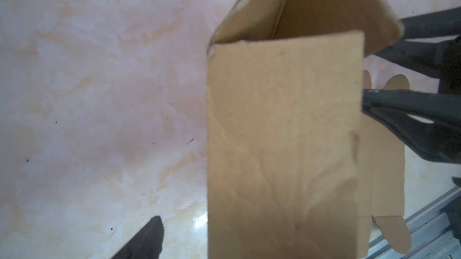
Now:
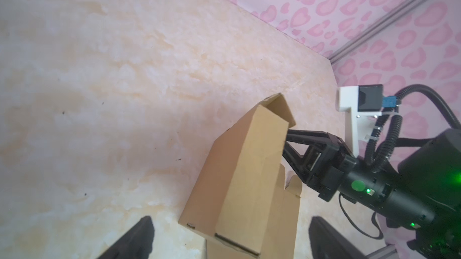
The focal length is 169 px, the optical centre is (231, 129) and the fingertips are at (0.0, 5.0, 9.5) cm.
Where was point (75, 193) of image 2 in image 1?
[101, 232]
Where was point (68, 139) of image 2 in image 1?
[55, 185]
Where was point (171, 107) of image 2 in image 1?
[141, 70]
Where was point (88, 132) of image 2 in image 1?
[67, 166]
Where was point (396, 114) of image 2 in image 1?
out of view
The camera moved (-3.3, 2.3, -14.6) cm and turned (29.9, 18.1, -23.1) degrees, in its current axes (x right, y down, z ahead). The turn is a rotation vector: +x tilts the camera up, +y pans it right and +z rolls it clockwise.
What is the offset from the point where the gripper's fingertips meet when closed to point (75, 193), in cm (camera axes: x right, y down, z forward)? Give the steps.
Match in image 1: (101, 232)
Lens distortion: small
With the camera's turn undone = (101, 232) rotated by (-29.9, -18.1, 23.1) degrees = (-367, 397)
Disparity in x = -367 - 75 = -442 px
Pixels from centre = -367 - 231 = -598 px
Depth = (focal length * move right - pixels from centre * move ahead) / disparity = (169 * (-3.3) - (-598) * (-14.6)) / (-442) = (-557.7 - 8730.8) / (-442) = -9288.5 / (-442) = 21.0 cm
Right of the camera ~ -19.5 cm
Down from the camera ~ 7.4 cm
From the fingertips = (right, down, depth) - fingertips = (-19.5, 7.4, 21.0) - (0.0, 5.0, 9.5) = (-19.5, 2.4, 11.5) cm
If I closed now, would that point be between the fingertips? no
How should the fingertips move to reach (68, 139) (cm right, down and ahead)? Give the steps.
Match in image 1: (55, 185)
Lens distortion: small
With the camera's turn undone = (55, 185) rotated by (-29.9, -18.1, 23.1) degrees = (-295, 209)
Disparity in x = -295 - 68 = -363 px
Pixels from centre = -295 - 231 = -526 px
Depth = (focal length * move right - pixels from centre * move ahead) / disparity = (169 * (-3.3) - (-526) * (-14.6)) / (-363) = (-557.7 - 7679.6) / (-363) = -8237.3 / (-363) = 22.7 cm
Right of the camera ~ -22.0 cm
Down from the camera ~ 1.2 cm
From the fingertips = (right, down, depth) - fingertips = (-22.0, 1.2, 22.7) - (0.0, 5.0, 9.5) = (-22.0, -3.8, 13.2) cm
If I closed now, would that point be between the fingertips? no
